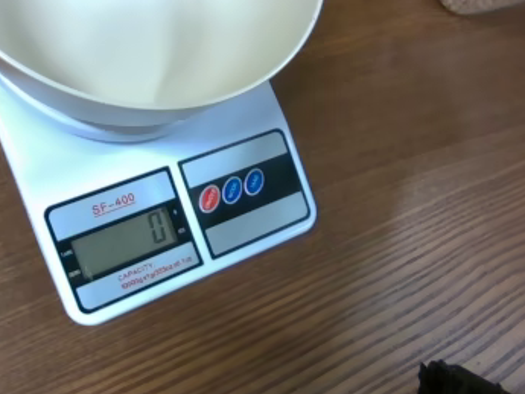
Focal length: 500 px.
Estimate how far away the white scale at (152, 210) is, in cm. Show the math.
Physical size: about 14.9 cm
Edges: (18, 185), (271, 89)
Size in the image = sqrt((271 - 18)^2 + (185 - 89)^2) = 271 px
Depth = focal length * physical size / size in the image = 500 * 14.9 / 271 = 27.5 cm
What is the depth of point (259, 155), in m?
0.280
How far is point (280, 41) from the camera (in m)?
0.215
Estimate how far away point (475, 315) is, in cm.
33.2
